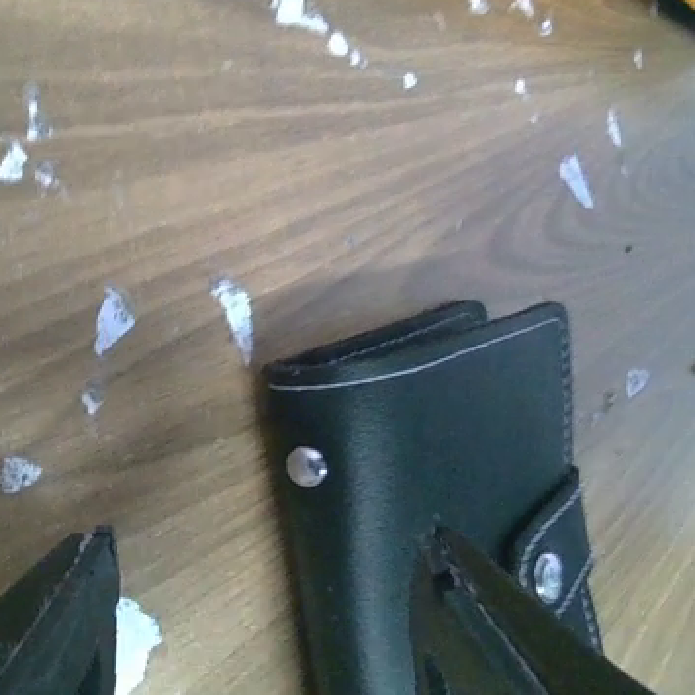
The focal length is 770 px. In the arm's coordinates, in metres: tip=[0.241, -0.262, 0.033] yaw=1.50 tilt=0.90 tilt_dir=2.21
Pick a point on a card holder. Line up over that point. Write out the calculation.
Card holder: pixel (427, 421)
Going straight down, the gripper lands at: (141, 546)
Gap right in the picture ~ 0.045 m
Gap up in the picture ~ 0.017 m
Picture right, in the arm's axes = (cos(yaw), sin(yaw)) = (cos(1.50), sin(1.50)) = (0.071, 0.997)
Picture up, in the arm's axes = (-sin(yaw), cos(yaw)) = (-0.997, 0.071)
Move = gap right * picture right + gap up * picture up = 0.045 * (0.071, 0.997) + 0.017 * (-0.997, 0.071) = (-0.014, 0.046) m
New position = tip + move = (0.241, -0.262) + (-0.014, 0.046) = (0.227, -0.216) m
Length of the move = sqrt((-0.014)**2 + 0.046**2) = 0.048 m
Lined up already (within 0.02 m)? 0.048 >= 0.02, so no
